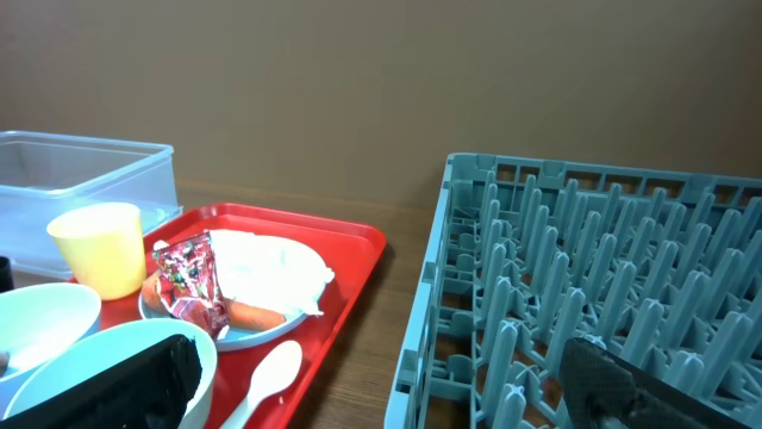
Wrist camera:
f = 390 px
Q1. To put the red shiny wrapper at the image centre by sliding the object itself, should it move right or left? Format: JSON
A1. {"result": "right"}

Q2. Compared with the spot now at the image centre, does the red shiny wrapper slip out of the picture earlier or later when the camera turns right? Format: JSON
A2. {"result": "earlier"}

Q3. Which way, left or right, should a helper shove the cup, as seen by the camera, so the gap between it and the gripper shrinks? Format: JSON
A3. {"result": "right"}

